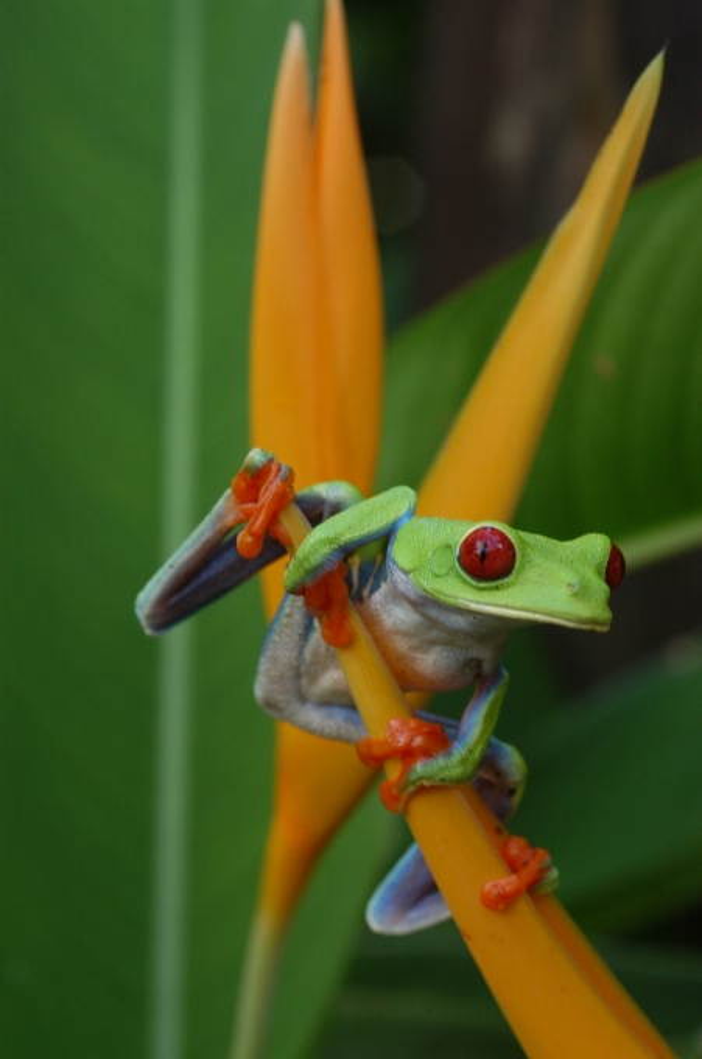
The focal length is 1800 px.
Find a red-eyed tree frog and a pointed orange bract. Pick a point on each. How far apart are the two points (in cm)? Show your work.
Red-eyed tree frog: at (413, 628), depth: about 15.9 cm
Pointed orange bract: at (291, 290), depth: about 16.8 cm
Offset across the image: about 3.3 cm
Depth offset = 16.8 - 15.9 = 0.9 cm
Distance = sqrt(offset across the image^2 + depth offset^2) = sqrt(3.3^2 + 0.9^2) = 3.4 cm
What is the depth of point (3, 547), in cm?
21.1
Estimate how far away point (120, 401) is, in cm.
21.2
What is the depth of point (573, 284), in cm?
16.2
